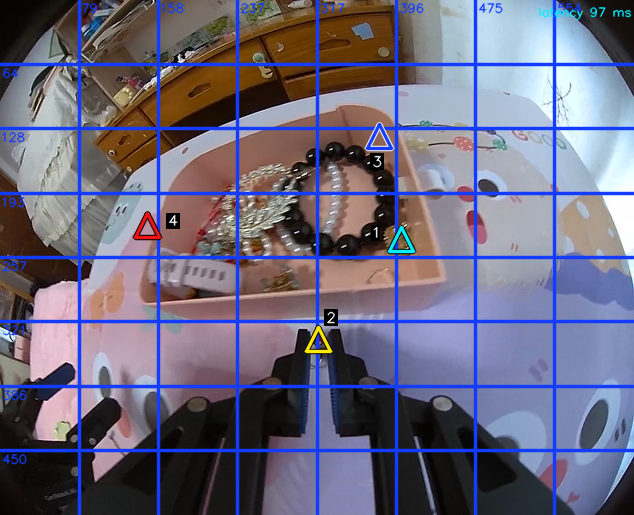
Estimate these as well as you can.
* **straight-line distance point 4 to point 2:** 24.7 cm.
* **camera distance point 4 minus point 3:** 9.7 cm.
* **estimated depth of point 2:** 13.3 cm.
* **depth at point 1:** 13.4 cm.
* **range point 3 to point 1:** 7.0 cm.
